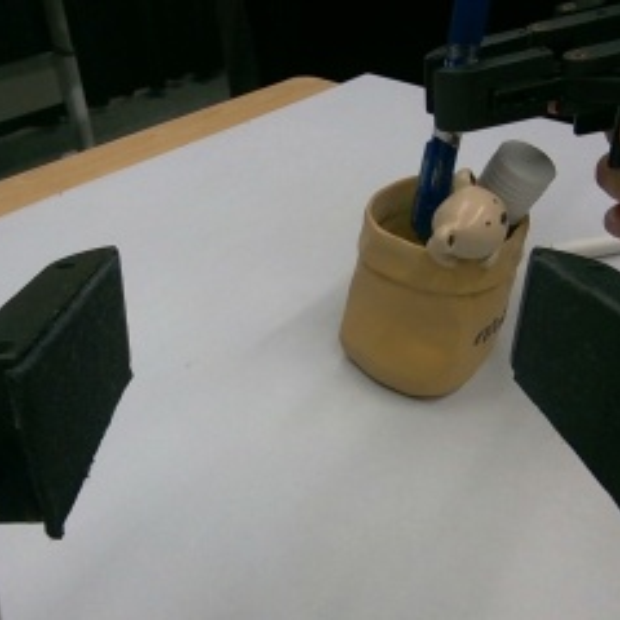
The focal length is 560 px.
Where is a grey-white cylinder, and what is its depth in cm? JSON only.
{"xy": [520, 174], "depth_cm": 22.3}
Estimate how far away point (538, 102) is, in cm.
20.0
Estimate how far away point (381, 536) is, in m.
0.21
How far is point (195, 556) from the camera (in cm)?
20.7
